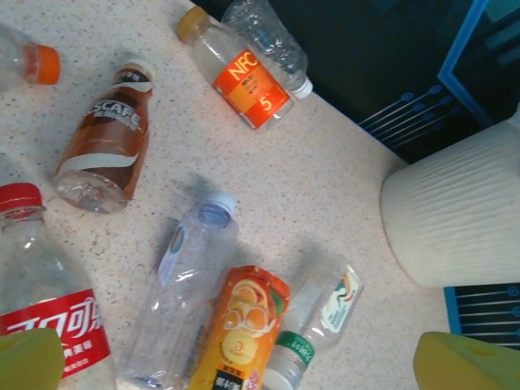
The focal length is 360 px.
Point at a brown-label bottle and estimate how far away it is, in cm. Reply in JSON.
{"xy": [109, 137], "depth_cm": 26.3}
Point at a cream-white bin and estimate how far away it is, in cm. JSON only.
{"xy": [461, 210], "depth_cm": 49.6}
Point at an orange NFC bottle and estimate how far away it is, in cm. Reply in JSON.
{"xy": [237, 77], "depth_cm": 39.7}
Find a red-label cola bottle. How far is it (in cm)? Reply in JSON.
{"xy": [51, 320], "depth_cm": 20.5}
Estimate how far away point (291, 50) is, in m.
0.465
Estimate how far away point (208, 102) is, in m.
0.424
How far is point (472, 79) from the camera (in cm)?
55.6
